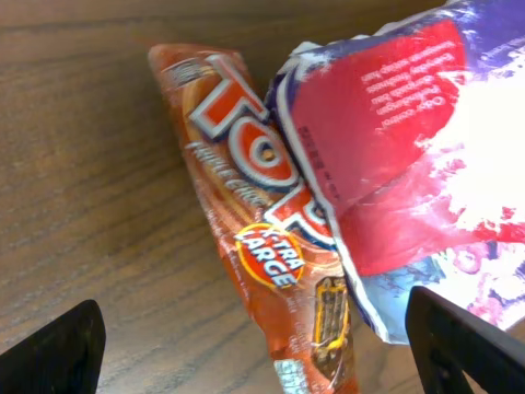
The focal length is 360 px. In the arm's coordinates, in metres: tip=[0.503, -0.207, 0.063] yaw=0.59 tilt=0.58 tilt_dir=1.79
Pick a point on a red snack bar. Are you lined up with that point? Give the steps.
Red snack bar: at (271, 231)
Where the gripper would land: (211, 288)
Offset right in the picture ~ 0.015 m
Offset up in the picture ~ 0.025 m
Picture right, in the arm's axes = (cos(yaw), sin(yaw)) = (cos(0.59), sin(0.59)) = (0.831, 0.556)
Picture up, in the arm's axes = (-sin(yaw), cos(yaw)) = (-0.556, 0.831)
Move = offset right * picture right + offset up * picture up = 0.015 * (0.831, 0.556) + 0.025 * (-0.556, 0.831) = (-0.001, 0.029) m
Goal = tip + move = (0.503, -0.207) + (-0.001, 0.029) = (0.502, -0.178) m
Length of the move = sqrt((-0.001)**2 + 0.029**2) = 0.029 m
Lined up (within 0.02 m)? 0.029 >= 0.02, so no
